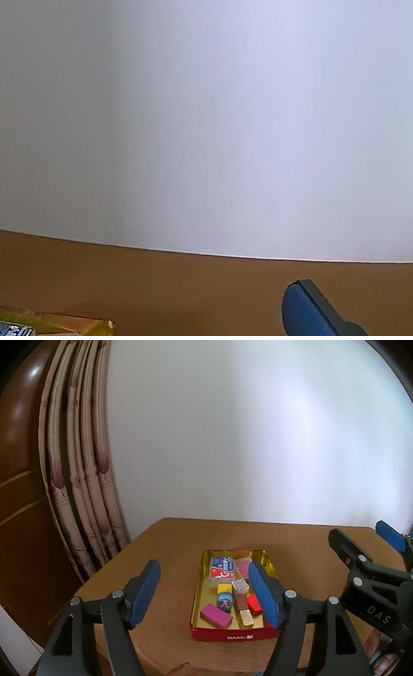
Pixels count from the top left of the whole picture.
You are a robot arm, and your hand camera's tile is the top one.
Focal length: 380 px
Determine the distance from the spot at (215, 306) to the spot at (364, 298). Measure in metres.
They're about 0.235 m apart.

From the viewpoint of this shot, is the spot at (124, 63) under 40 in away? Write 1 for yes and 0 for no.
1

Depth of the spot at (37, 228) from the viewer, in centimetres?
Looks like 69.6 cm.

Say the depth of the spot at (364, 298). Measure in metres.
0.528 m from the camera.

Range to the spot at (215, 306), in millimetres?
It's 505 mm away.

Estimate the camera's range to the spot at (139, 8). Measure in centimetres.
Approximately 58.6 cm.

